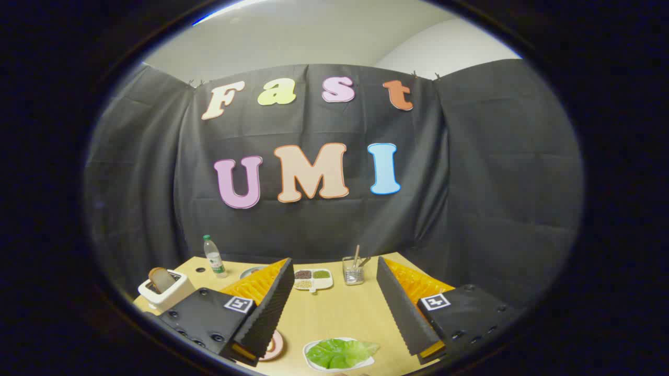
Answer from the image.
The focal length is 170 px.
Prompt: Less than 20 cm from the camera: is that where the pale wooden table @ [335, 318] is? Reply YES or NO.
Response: NO

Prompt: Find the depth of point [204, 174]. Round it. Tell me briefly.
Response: Approximately 73 cm.

